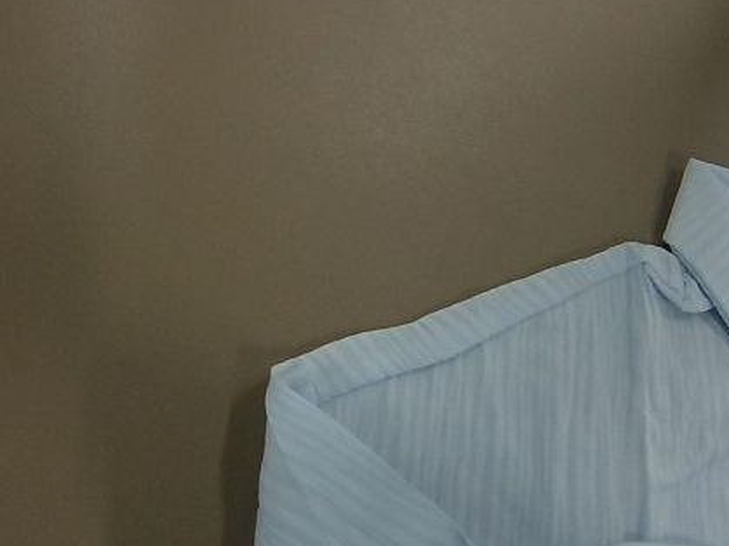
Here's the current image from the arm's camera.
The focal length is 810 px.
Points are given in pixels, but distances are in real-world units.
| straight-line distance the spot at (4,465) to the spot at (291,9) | 169 mm. |
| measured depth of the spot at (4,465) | 213 mm. |
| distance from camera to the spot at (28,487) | 214 mm. |
